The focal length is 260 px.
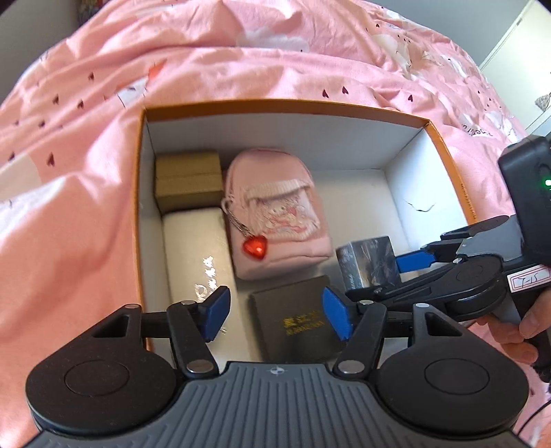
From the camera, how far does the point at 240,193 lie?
0.217 meters

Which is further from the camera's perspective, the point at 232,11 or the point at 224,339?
the point at 232,11

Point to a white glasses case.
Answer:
(196, 241)

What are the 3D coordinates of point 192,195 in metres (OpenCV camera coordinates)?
(-0.071, -0.030, 0.209)

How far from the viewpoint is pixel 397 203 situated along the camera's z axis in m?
0.324

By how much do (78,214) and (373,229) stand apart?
0.328 metres

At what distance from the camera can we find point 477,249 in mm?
138

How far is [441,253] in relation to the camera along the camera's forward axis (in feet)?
0.639

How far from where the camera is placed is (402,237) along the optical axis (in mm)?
313

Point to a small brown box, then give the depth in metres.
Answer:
(188, 183), 0.206 metres

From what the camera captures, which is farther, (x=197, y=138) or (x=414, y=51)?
(x=414, y=51)

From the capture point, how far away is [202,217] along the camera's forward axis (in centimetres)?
22.8

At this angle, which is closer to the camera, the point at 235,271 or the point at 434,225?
the point at 235,271

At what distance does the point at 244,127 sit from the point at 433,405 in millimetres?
224

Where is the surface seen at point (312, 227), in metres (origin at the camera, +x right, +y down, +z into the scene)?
(0.032, -0.002, 0.222)

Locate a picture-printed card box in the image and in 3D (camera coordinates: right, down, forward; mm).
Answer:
[368, 262], at (85, 29, 223)

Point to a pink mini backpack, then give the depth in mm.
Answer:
(276, 214), 219 mm

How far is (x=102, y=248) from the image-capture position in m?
0.203

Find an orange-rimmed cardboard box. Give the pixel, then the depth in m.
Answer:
[276,104], 0.193 m

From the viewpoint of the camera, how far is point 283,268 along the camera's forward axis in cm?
20.7

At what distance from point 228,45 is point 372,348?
1.657ft

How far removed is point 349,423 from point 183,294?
7.45 inches
